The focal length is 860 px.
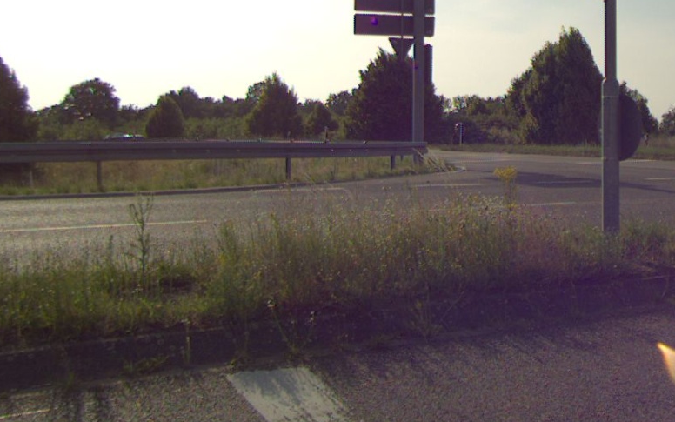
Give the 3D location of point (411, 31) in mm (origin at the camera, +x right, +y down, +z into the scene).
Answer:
(2222, -5189, 25461)

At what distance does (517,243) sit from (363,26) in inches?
769

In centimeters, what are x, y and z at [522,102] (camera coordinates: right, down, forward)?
(1229, -682, 5543)

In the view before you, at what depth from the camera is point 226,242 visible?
628 centimetres

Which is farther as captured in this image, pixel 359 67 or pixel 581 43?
pixel 359 67

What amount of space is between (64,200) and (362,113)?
5268 centimetres

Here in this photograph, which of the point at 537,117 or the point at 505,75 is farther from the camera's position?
the point at 505,75

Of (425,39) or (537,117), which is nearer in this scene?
(425,39)

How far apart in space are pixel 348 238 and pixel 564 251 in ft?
6.09

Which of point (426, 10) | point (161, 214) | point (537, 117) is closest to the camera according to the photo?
point (161, 214)

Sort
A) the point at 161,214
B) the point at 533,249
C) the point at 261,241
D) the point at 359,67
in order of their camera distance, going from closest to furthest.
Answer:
the point at 261,241, the point at 533,249, the point at 161,214, the point at 359,67

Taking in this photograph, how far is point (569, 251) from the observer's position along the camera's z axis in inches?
269

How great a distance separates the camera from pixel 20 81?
58623 mm

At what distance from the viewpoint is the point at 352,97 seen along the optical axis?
6650 cm

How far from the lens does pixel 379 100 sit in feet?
210

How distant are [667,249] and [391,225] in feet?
8.35

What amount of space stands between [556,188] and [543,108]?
40.6 m

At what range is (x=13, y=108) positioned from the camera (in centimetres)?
5741

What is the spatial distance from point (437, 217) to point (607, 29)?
7.77ft

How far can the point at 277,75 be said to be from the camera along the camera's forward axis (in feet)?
254

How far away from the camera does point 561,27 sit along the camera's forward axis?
55204 mm

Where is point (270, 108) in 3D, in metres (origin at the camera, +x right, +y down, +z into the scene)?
(-5.62, -8.64, 75.91)

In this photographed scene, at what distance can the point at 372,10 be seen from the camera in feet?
84.0
